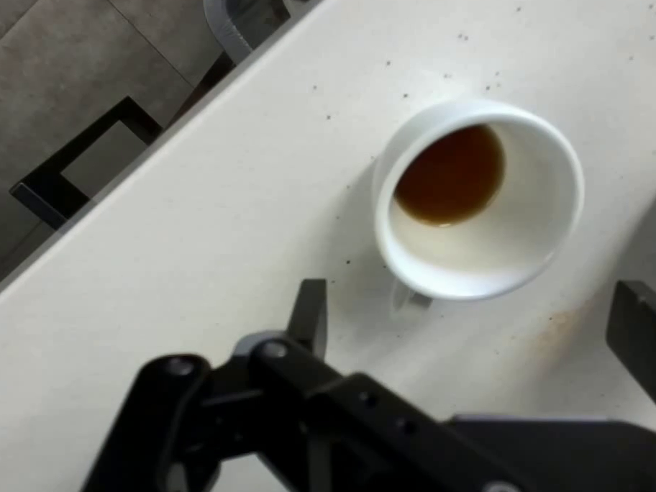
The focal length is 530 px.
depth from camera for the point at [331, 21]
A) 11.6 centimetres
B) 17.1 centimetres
B
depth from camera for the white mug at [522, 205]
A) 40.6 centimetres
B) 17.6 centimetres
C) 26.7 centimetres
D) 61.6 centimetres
B
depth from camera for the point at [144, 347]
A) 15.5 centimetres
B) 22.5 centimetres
B
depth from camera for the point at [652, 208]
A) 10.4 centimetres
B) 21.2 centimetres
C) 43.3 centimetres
B
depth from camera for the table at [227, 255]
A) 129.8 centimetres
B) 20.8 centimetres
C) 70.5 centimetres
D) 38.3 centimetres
B
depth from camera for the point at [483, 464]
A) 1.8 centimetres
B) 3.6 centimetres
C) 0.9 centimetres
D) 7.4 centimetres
D
